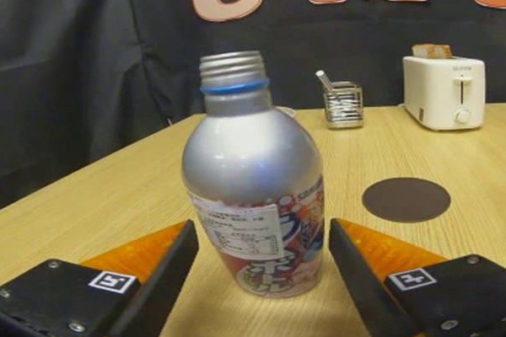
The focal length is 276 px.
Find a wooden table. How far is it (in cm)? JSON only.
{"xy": [146, 186], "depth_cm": 39.0}
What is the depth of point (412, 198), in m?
0.249
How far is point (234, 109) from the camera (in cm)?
11.4
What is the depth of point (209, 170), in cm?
11.2
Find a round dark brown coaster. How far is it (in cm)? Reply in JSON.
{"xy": [406, 199], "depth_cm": 25.0}
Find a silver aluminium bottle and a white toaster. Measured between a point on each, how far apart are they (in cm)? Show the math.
Silver aluminium bottle: at (254, 170), depth ≈ 10.8 cm
White toaster: at (444, 91), depth ≈ 38.6 cm
Gap in the image plane ≈ 33.8 cm
Depth gap = 38.6 − 10.8 = 27.8 cm
Total distance = √(gap in the image plane² + depth gap²) = √(33.8² + 27.8²) = 43.8 cm
